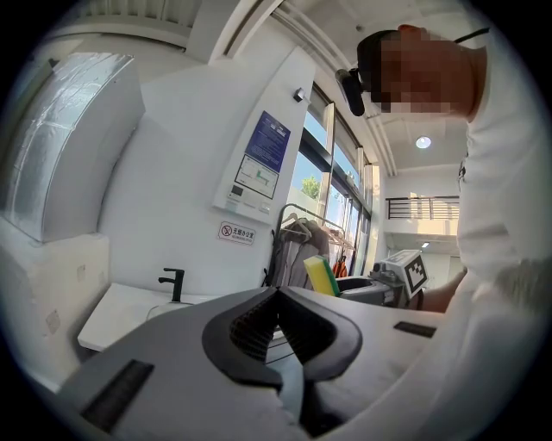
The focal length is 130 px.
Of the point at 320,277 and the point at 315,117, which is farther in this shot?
the point at 315,117

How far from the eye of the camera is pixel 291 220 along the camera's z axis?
1109mm

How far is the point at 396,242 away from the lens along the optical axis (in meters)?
3.51

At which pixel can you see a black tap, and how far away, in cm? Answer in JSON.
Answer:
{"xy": [176, 281], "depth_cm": 52.3}

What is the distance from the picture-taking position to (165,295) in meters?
0.52

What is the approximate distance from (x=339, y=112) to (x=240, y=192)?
351.3cm

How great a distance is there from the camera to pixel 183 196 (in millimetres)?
630

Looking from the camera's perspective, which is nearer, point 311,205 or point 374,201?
point 311,205

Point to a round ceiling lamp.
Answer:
[423,143]

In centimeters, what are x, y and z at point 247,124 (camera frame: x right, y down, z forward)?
(-20.4, -69.9, 79.5)

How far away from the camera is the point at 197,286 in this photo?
66.9 cm

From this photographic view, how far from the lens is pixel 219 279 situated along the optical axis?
75.1 centimetres

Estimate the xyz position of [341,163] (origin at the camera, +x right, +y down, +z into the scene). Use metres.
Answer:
(1.437, -1.283, 2.539)

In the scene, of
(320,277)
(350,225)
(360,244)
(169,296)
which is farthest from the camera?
(360,244)

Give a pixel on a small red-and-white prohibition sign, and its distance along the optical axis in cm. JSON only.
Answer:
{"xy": [235, 232], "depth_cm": 82.6}

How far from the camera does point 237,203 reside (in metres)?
0.78

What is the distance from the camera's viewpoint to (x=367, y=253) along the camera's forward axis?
10.792 feet

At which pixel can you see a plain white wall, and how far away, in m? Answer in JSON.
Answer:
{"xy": [172, 173], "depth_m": 0.585}

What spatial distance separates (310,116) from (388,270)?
2.70 metres

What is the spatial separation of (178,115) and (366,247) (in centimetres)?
452.3

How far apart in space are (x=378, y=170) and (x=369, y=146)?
861 millimetres

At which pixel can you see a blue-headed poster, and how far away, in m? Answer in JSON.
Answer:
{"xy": [267, 155], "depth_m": 0.900}
